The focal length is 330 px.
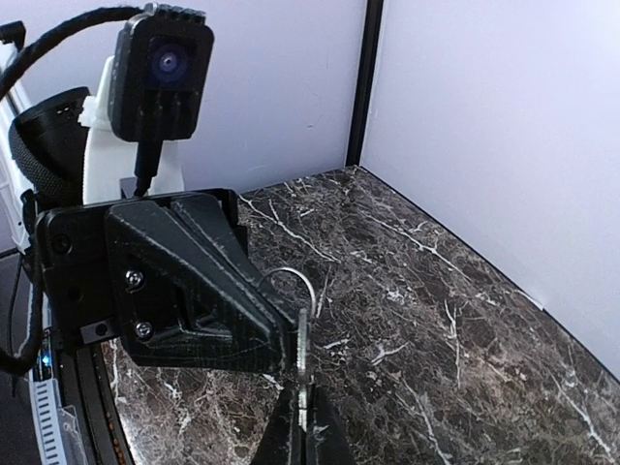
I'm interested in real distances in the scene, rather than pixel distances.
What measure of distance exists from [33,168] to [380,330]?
0.471m

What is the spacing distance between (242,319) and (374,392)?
1.261 ft

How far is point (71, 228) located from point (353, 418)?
1.268 feet

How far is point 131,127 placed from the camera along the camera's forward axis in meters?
0.109

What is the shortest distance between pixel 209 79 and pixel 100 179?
565mm

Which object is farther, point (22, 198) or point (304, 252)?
point (304, 252)

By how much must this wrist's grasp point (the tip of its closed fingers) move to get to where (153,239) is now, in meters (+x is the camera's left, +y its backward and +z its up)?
(0.047, -0.005, 0.050)

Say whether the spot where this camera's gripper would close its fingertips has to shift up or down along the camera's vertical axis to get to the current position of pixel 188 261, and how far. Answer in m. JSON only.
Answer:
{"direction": "up", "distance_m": 0.044}

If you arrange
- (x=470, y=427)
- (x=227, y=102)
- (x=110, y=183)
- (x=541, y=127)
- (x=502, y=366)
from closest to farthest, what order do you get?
(x=110, y=183)
(x=470, y=427)
(x=502, y=366)
(x=541, y=127)
(x=227, y=102)

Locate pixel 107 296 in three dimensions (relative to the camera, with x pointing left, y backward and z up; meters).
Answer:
(0.079, -0.118, -0.026)

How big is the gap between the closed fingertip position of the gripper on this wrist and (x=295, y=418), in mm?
21

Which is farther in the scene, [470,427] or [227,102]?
[227,102]

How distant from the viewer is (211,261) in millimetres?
97

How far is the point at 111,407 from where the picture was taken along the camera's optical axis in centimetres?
34.3

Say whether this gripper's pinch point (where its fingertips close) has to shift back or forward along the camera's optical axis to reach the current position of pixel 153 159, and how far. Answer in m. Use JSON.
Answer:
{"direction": "forward", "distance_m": 0.036}

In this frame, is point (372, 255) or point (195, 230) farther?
point (372, 255)

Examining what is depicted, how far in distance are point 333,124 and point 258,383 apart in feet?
2.227

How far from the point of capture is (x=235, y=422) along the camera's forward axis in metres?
0.356

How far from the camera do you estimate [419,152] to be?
0.738m

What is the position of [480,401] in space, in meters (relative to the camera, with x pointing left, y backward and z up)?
(-0.257, -0.384, -0.240)

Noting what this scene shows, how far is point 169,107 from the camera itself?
11.6cm

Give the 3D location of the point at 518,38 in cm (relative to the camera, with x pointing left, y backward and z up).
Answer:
(-39.4, -43.9, 35.3)

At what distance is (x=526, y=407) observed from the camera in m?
0.368

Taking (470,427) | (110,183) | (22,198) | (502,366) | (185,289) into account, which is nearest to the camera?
(185,289)

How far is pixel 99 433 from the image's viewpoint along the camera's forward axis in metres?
0.311

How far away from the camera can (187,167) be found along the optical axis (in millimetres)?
692

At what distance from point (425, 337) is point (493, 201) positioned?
0.333m
